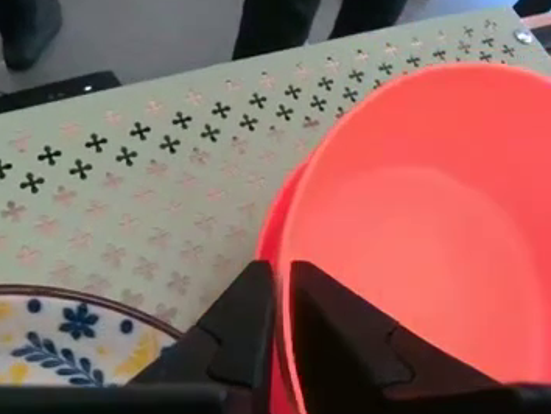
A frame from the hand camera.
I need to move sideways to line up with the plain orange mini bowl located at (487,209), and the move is 6.7 centimeters right.
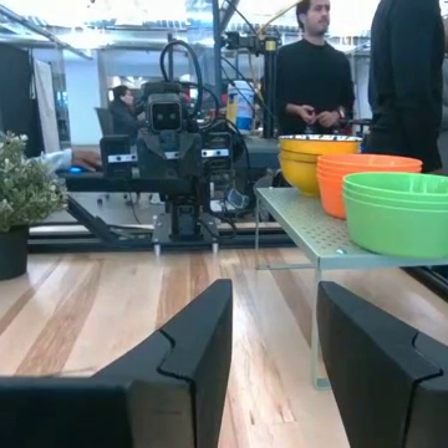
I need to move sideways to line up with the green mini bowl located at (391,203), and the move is 11.7 centimeters right.
